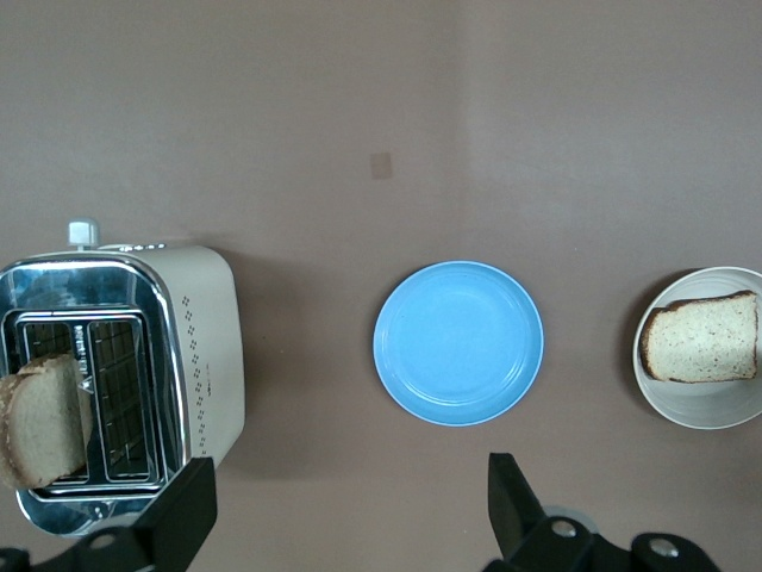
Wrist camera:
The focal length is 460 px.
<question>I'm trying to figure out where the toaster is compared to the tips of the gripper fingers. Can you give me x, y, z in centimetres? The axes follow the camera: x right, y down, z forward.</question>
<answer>(-18.4, -4.3, 20.6)</answer>
